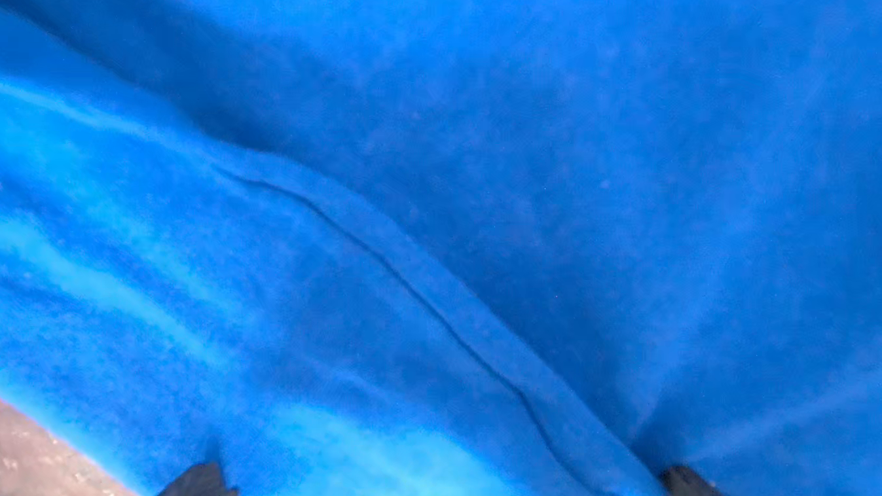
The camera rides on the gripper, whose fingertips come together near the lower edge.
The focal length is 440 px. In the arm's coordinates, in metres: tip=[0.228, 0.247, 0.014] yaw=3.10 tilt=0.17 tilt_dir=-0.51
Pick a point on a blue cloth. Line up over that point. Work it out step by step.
Blue cloth: pixel (467, 177)
Spot straight below the gripper: (427, 485)
Gap right in the picture: about 0.005 m
Gap up in the picture: about 0.061 m
Picture right, in the arm's axes = (cos(yaw), sin(yaw)) = (cos(3.10), sin(3.10)) = (-0.999, 0.042)
Picture up, in the arm's axes = (-sin(yaw), cos(yaw)) = (-0.042, -0.999)
Move = gap right * picture right + gap up * picture up = 0.005 * (-0.999, 0.042) + 0.061 * (-0.042, -0.999) = (-0.008, -0.061) m
New position = tip + move = (0.228, 0.247) + (-0.008, -0.061) = (0.220, 0.186) m
Distance to move = sqrt((-0.008)^2 + (-0.061)^2) = 0.062 m
Lined up to begin with (within 0.02 m)? 0.062 >= 0.02, so no
